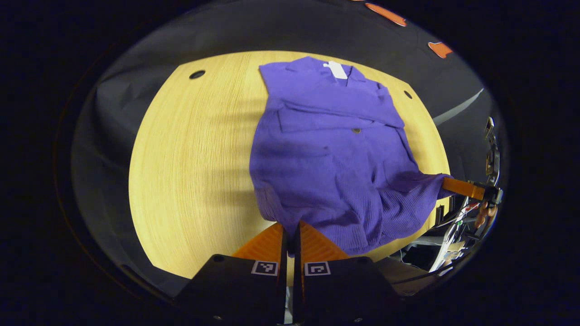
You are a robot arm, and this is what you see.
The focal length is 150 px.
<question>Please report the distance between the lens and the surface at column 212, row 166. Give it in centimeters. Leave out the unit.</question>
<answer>25.5</answer>
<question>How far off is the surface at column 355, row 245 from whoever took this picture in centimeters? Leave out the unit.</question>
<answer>17.1</answer>
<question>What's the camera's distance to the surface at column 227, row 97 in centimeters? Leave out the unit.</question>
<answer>31.0</answer>
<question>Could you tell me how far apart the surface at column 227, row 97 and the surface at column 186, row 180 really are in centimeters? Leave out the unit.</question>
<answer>25.1</answer>
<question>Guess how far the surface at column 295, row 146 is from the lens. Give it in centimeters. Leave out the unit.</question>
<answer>27.7</answer>
